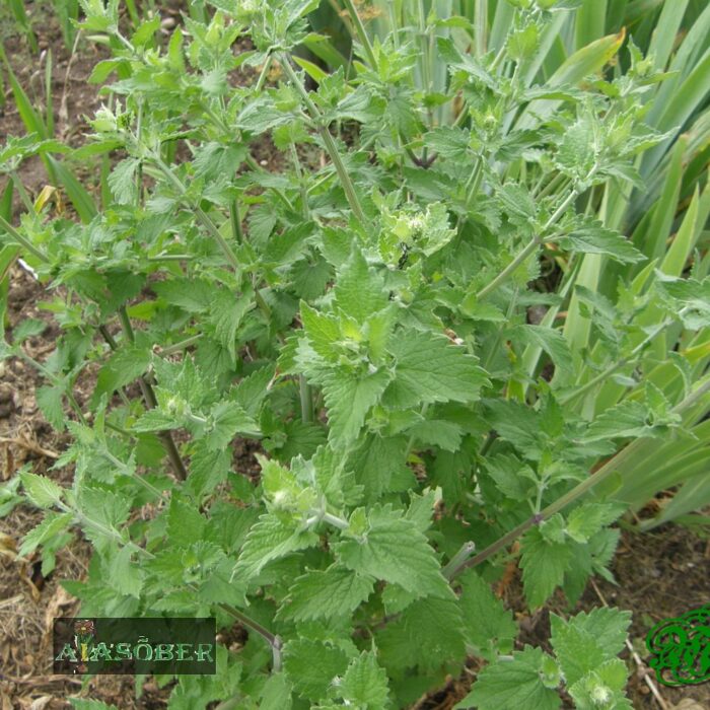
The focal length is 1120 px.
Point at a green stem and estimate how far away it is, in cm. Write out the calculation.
Position in the image: (149, 556)
Endpoints: (58, 501), (281, 647)
Span in pixels = √((281 − 58)² + (647 − 501)²) = 267 px
True span ≈ 14.8 cm
Depth = focal length × true span ÷ span in pixels = 1120 × 14.8 ÷ 267 = 62.1 cm
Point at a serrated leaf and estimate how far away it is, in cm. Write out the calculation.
Position in the image: (395, 554)
Endpoints: (342, 540), (450, 591)
Span in pixels = √((450 − 342)² + (591 − 540)²) = 119 px
True span ≈ 5.6 cm
Depth = focal length × true span ÷ span in pixels = 1120 × 5.6 ÷ 119 = 52.7 cm
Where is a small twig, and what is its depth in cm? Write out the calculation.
Position in the image: (637, 659)
Endpoints: (591, 579), (665, 709)
Span in pixels = √((665 − 591)² + (709 − 579)²) = 150 px
True span ≈ 9.9 cm
Depth = focal length × true span ÷ span in pixels = 1120 × 9.9 ÷ 150 = 73.9 cm
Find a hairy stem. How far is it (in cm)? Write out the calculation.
Position in the image: (152, 402)
Endpoints: (120, 308), (183, 479)
Span in pixels = √((183 − 120)² + (479 − 308)²) = 182 px
True span ≈ 12.4 cm
Depth = focal length × true span ÷ span in pixels = 1120 × 12.4 ÷ 182 = 76.3 cm
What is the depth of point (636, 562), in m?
0.810
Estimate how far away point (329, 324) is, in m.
0.506
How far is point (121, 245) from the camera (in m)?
0.649
